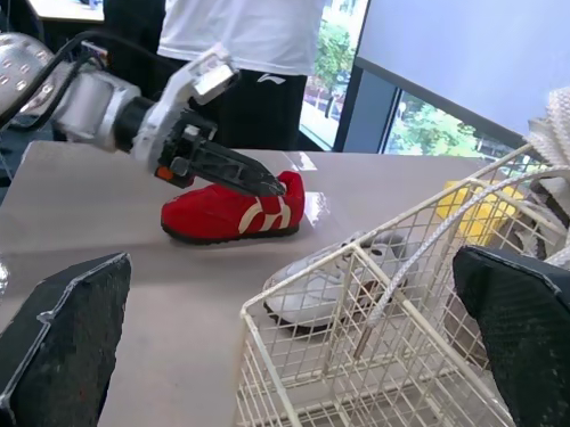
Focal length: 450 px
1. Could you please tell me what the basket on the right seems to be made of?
It seems to be made of metal wire with a pale, cream-coloured coating.
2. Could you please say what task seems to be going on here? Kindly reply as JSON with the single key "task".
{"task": "picking up shoes and sorting them, possibly into or out of a basket"}
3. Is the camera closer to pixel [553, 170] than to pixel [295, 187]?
Yes
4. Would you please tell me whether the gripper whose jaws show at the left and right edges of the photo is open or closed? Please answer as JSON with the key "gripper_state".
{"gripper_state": "open"}
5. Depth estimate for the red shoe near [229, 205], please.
0.437 m
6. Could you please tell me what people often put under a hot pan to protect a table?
A trivet or heatproof mat
